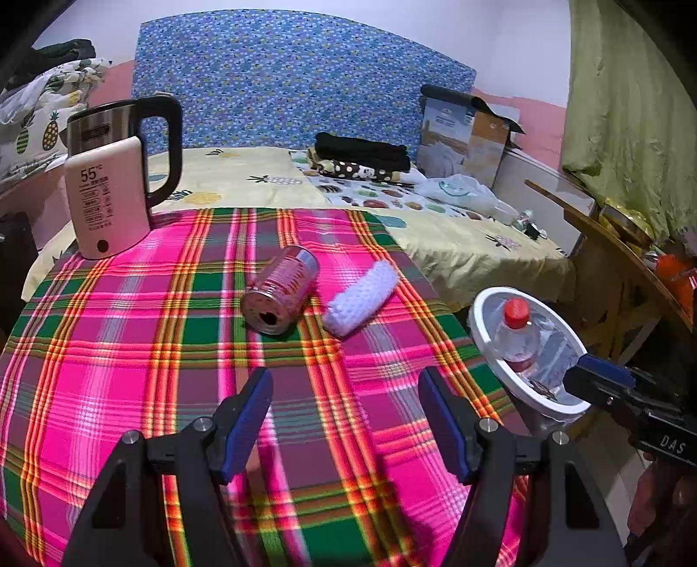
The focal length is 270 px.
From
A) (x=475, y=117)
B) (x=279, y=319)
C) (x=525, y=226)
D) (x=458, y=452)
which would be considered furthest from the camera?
(x=525, y=226)

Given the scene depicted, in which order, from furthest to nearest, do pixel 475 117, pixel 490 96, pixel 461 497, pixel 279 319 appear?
pixel 490 96 → pixel 475 117 → pixel 279 319 → pixel 461 497

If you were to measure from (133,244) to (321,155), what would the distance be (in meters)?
0.903

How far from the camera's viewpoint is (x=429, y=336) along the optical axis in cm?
27.6

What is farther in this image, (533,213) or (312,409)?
(533,213)

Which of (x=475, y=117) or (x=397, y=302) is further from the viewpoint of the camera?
(x=475, y=117)

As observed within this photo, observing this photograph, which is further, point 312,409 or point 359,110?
point 359,110

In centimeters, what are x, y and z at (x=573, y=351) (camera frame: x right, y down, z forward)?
(38.4, 8.4, 32.4)

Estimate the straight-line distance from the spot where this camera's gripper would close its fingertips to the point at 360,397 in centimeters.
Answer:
8.7

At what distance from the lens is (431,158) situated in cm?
128.1

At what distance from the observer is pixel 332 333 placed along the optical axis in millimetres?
251

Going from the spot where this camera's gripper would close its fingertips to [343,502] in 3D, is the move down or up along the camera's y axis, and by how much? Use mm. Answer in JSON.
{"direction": "down", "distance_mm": 95}

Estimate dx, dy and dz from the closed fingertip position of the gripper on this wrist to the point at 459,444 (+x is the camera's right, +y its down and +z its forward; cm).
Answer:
(3.5, 0.8, -6.3)

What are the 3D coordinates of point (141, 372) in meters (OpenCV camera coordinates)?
(-0.171, 0.060, 0.173)

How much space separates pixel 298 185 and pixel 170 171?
582 mm

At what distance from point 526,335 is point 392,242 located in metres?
0.262

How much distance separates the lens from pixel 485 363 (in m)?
0.259

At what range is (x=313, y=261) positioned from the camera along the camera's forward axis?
272mm

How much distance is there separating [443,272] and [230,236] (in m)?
0.536

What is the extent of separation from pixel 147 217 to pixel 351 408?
39.8cm

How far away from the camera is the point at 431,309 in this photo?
31.4 centimetres

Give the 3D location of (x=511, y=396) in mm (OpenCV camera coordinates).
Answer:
(183, 105, 241)

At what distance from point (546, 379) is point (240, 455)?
504 millimetres

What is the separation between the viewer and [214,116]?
979mm

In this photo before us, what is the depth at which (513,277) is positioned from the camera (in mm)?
766

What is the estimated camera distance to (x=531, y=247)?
0.882m

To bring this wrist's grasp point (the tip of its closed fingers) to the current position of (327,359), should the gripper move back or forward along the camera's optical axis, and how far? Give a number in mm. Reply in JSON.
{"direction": "forward", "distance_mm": 100}
